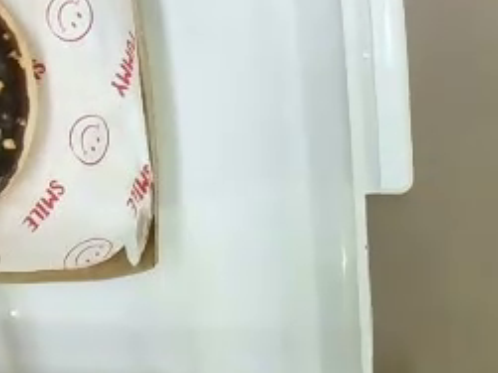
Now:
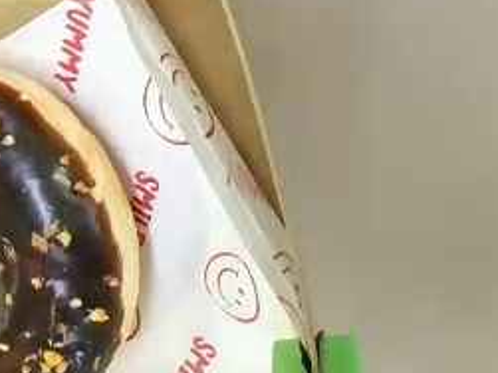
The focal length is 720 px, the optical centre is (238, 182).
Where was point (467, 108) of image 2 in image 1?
out of view
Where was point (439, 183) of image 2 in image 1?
out of view
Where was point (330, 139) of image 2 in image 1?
out of view
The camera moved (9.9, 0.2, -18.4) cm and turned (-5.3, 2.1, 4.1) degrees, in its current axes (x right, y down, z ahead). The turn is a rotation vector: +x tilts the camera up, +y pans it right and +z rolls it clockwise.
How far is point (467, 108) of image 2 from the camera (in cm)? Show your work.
Same point in image 1: out of view, so can't triangulate
Depth by eye ~ 44.2 cm
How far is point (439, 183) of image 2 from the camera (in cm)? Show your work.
Same point in image 1: out of view, so can't triangulate
Depth by eye ~ 45.9 cm
